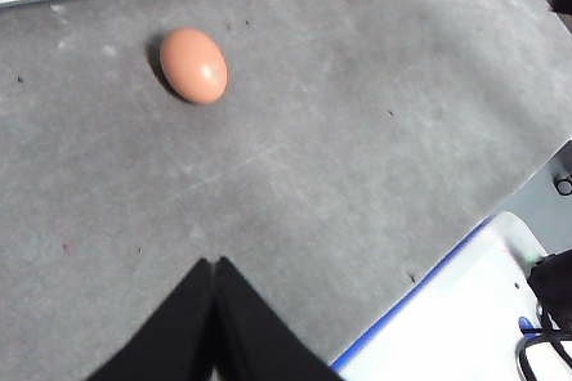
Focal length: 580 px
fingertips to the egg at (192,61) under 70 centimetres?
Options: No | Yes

Yes

